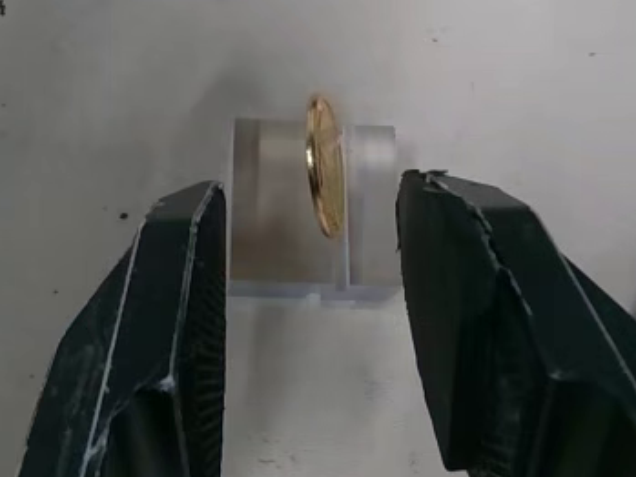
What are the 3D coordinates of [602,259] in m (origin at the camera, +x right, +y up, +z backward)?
(0.054, -0.004, -0.145)

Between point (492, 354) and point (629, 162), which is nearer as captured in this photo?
point (492, 354)

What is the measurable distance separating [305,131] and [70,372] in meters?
0.074

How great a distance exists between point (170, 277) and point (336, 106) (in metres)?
0.081

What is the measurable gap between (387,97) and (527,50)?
36 millimetres

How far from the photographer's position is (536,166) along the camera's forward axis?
14.8 cm

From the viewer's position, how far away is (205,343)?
0.247 ft

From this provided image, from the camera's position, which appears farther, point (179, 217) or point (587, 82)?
point (587, 82)

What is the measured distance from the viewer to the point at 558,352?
6.6 centimetres

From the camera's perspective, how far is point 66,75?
0.437 feet

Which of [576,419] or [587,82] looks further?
[587,82]

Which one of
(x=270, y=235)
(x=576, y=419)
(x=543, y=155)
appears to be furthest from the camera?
(x=543, y=155)

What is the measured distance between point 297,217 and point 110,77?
0.048 m

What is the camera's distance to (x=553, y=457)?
0.068m

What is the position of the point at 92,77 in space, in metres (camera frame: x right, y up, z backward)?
(-0.044, 0.032, -0.134)

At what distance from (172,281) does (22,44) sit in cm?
8.7

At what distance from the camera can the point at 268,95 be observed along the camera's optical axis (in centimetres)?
14.1

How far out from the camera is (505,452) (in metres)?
0.072

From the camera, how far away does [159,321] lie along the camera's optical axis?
68mm

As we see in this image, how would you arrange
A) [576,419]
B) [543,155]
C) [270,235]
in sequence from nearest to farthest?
[576,419] < [270,235] < [543,155]

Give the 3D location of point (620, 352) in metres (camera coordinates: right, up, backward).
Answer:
(0.026, -0.010, -0.067)

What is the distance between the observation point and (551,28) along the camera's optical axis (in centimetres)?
16.2

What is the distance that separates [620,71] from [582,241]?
44mm
